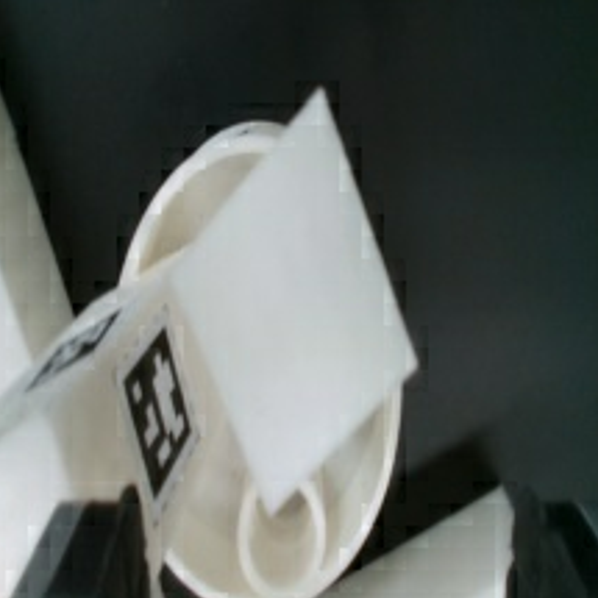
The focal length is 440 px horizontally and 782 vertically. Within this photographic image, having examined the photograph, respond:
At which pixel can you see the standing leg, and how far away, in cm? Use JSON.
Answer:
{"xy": [290, 299], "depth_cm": 8.1}

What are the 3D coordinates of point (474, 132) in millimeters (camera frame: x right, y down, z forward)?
(66, -35, 166)

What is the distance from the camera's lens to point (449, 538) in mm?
189

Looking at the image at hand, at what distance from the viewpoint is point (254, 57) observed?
0.16m

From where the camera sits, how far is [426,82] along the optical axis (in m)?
0.16

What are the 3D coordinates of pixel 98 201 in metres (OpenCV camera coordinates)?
(-0.078, -0.021, 0.171)

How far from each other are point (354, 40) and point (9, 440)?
0.13m

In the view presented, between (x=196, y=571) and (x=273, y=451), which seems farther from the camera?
(x=196, y=571)

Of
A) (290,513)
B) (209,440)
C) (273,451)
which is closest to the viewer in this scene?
(273,451)

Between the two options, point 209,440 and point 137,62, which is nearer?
point 209,440

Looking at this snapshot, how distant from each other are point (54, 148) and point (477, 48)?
0.16 metres

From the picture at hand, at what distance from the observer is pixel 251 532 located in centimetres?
16.5

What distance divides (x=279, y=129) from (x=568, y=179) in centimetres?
11.2

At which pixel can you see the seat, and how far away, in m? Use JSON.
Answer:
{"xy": [240, 535], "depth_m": 0.160}

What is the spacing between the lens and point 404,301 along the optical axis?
0.18 m

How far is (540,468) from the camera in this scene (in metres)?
0.19

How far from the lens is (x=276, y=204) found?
0.256ft

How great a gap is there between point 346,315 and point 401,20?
102mm

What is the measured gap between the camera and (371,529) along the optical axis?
196 mm
